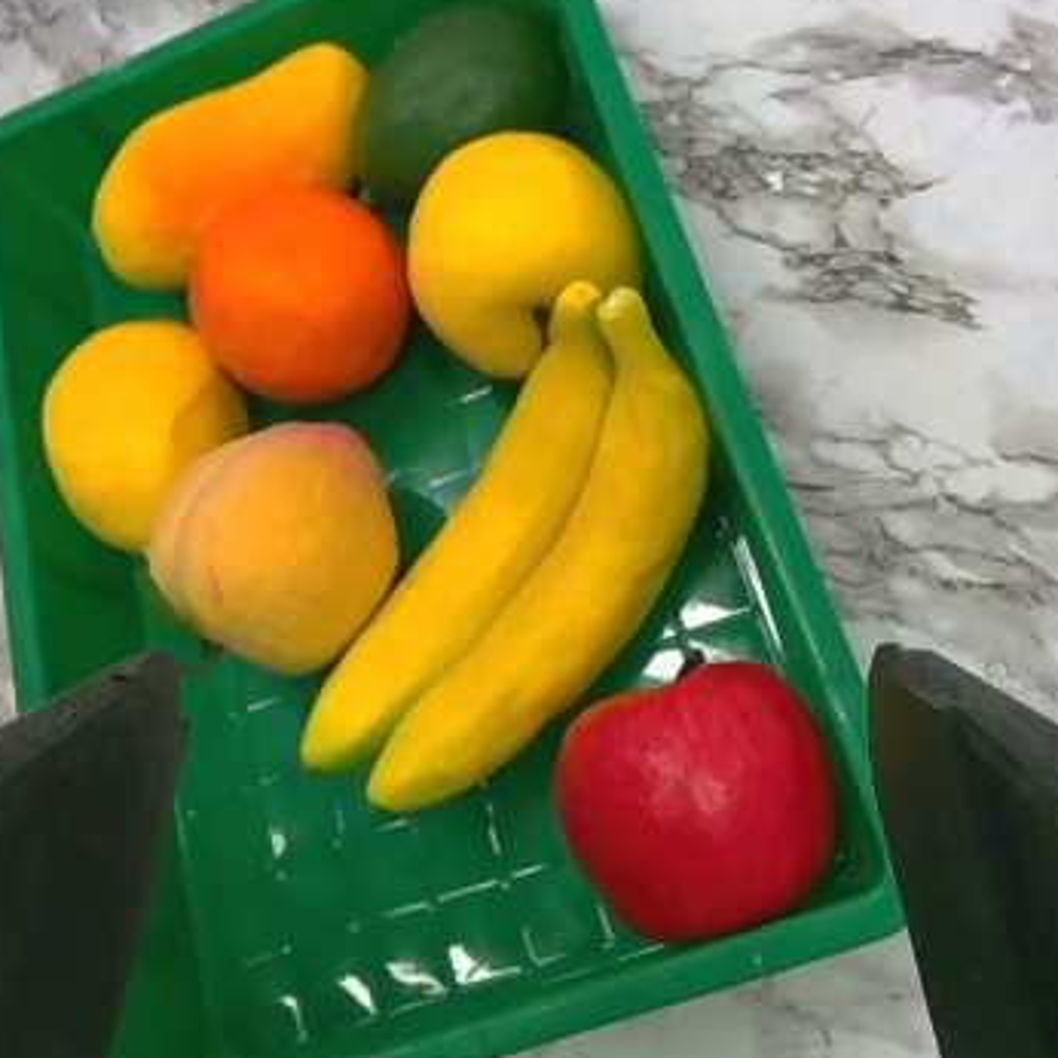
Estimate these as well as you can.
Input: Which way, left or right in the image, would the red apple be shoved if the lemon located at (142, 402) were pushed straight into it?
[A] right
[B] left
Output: [A]
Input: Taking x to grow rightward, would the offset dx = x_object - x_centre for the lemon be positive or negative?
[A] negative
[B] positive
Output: [A]
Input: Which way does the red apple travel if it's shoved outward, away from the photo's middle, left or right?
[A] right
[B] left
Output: [A]
